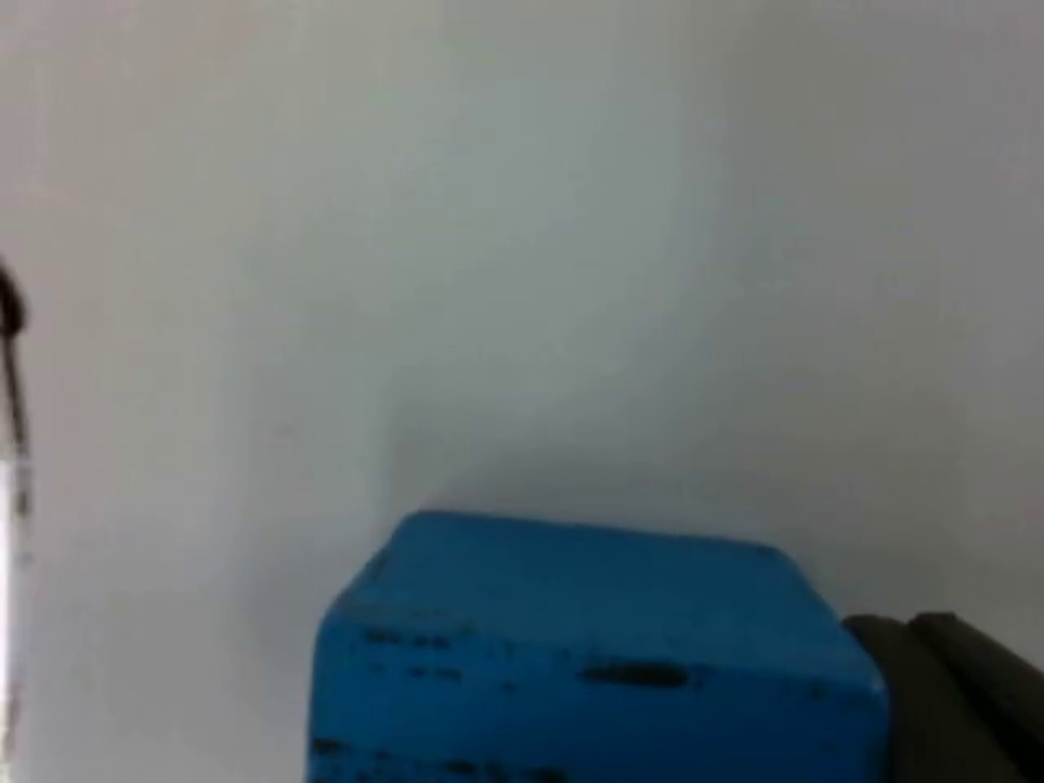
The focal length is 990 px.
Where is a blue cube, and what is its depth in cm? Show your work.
Position in the image: (596, 654)
Endpoints: (315, 646), (858, 646)
Size in the image = 858 − 315 = 543 px
Physical size ≈ 5.3 cm
Distance from the camera = focal length × physical size / size in the image = 990 × 5.3 / 543 = 9.7 cm
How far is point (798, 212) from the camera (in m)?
0.132
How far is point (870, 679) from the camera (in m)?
0.093
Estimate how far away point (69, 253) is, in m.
0.141
